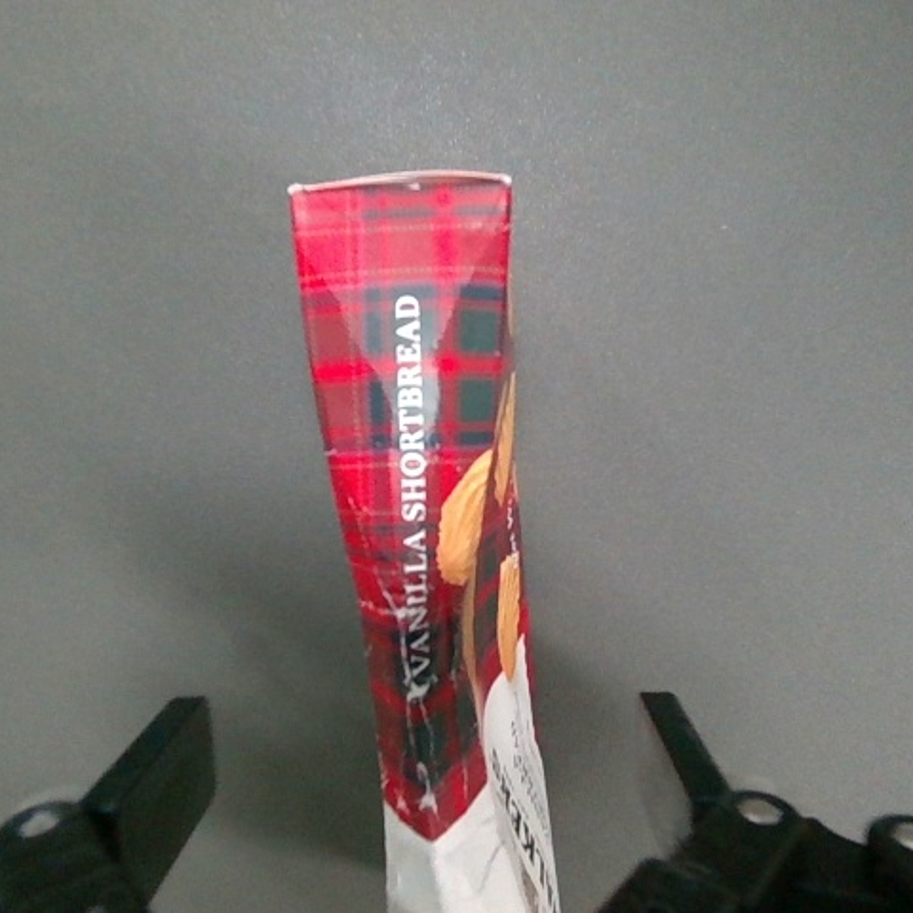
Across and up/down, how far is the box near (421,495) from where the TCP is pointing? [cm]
The move is 0.3 cm to the right and 5.1 cm up.
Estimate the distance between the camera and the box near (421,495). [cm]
It's roughly 13.4 cm from the lens.
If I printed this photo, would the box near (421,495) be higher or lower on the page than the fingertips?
The box near (421,495) is higher in the photo.
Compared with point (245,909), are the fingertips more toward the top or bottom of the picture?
The fingertips are closer to the top edge than point (245,909).
